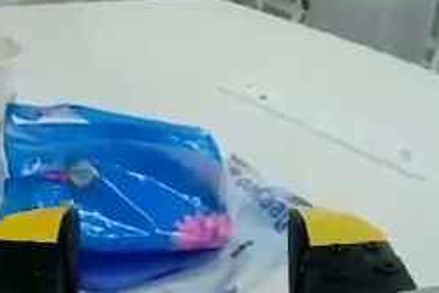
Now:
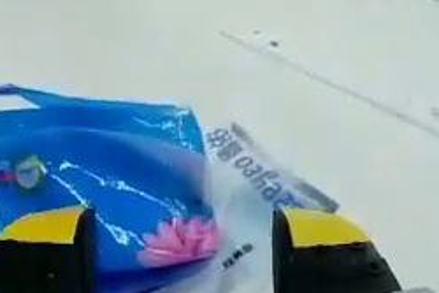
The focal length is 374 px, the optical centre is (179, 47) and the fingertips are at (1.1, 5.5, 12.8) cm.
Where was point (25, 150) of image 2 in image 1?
[80, 154]
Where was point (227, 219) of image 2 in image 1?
[237, 217]
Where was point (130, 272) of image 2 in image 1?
[161, 253]
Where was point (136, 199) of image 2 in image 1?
[168, 195]
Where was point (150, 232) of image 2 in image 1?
[179, 221]
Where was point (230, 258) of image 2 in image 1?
[236, 250]
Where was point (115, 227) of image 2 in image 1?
[149, 217]
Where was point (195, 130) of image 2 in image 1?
[215, 148]
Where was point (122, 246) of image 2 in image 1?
[154, 232]
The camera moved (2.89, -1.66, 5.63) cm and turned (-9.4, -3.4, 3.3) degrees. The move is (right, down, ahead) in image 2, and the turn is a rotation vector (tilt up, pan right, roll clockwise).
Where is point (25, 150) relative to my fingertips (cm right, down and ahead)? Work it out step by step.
In image 1: (80, 154)
Lens distortion: too large to triangulate
Estimated depth ≈ 15.4 cm
Right of the camera ≈ -7.0 cm
Down from the camera ≈ 4.6 cm
Offset = (right, down, depth) - fingertips = (-7.0, 4.6, 15.4) - (1.1, 5.5, 12.8) = (-8.1, -0.9, 2.6) cm
Would closing now pinch that exact spot? no
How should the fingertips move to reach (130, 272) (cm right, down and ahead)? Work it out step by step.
In image 1: (161, 253)
Lens distortion: significant, but it mostly cancels in the depth
Without the rotation = (161, 253) rotated by (9.4, 3.4, -3.3) degrees = (193, 179)
Shift in y = 179 - 272 = -93 px
Pixels from centre = 179 - 47 = 132 px
Depth = (focal length * move down - pixels from centre * move ahead) / shift = (374 * (-1.66) - 132 * 5.63) / (-93) = (-620.84 - 743.16) / (-93) = -1364 / (-93) = 14.7 cm
Right of the camera ≈ -2.2 cm
Down from the camera ≈ 10.3 cm
Offset = (right, down, depth) - fingertips = (-2.2, 10.3, 14.7) - (1.1, 5.5, 12.8) = (-3.3, 4.8, 1.9) cm
Would closing now pinch that exact spot? no
